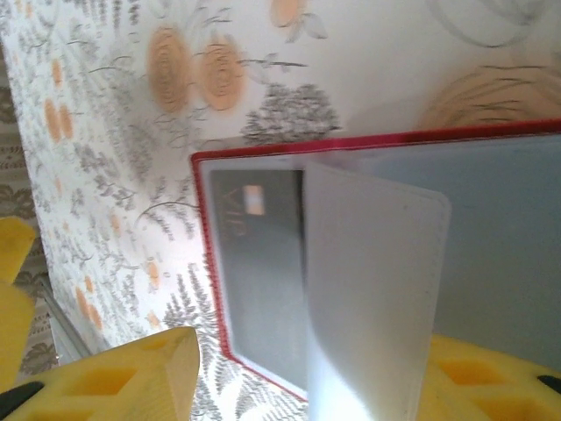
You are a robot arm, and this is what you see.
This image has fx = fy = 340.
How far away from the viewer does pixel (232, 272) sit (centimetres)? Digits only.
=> 15.5
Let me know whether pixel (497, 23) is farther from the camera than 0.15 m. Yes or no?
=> No
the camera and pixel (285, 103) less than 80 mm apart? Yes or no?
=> No
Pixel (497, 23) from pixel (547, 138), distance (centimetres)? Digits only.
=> 2.7
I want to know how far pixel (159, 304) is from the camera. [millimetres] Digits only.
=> 236
